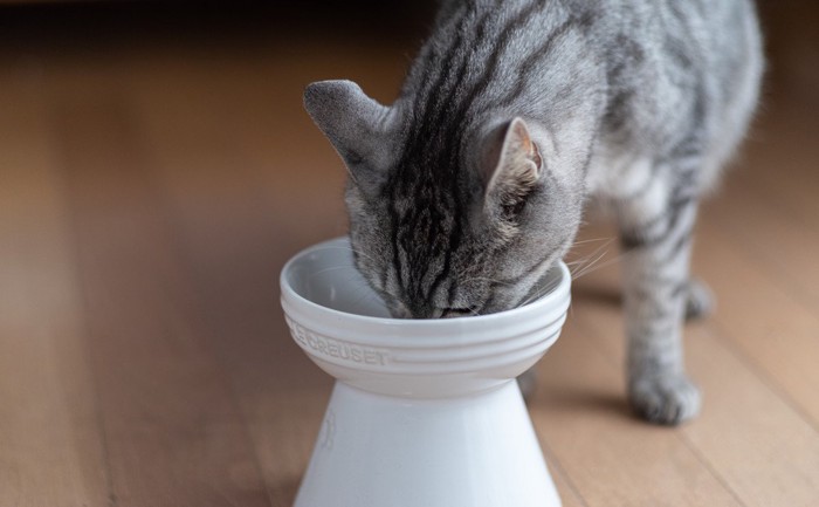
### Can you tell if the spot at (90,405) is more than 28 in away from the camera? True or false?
True.

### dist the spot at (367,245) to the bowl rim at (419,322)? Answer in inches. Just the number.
3.0

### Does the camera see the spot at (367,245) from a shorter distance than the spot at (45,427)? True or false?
True.

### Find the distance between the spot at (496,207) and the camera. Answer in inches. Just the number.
29.3

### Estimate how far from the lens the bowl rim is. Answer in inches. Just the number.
28.5

